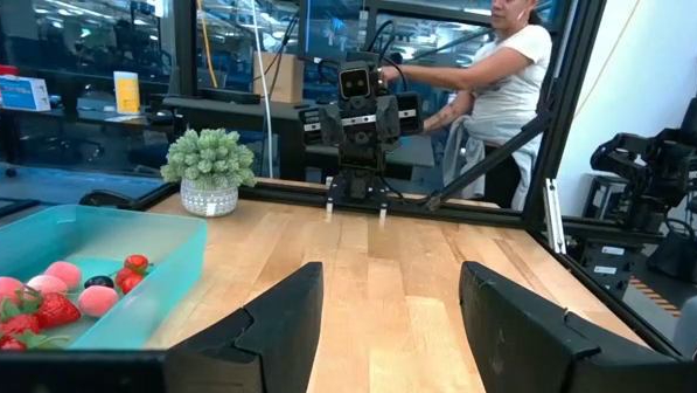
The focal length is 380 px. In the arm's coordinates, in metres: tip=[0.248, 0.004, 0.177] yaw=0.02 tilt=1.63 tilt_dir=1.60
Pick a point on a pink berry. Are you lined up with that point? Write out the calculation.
Pink berry: pixel (61, 269)
Going straight down, the gripper lands: below the picture
Error right in the picture ≈ -0.310 m
Error up in the picture ≈ 0.261 m
Picture right, in the arm's axes = (cos(yaw), sin(yaw)) = (cos(0.02), sin(0.02)) = (1.000, 0.020)
Picture up, in the arm's axes = (-sin(yaw), cos(yaw)) = (-0.020, 1.000)
Move = error right × picture right + error up × picture up = -0.310 × (1.000, 0.020) + 0.261 × (-0.020, 1.000) = (-0.315, 0.255) m
New position = tip + move = (0.248, 0.004) + (-0.315, 0.255) = (-0.067, 0.259) m
Distance to move = √((-0.315)² + 0.255²) = 0.405 m
Lined up (within 0.02 m)? 0.405 ≥ 0.02, so no
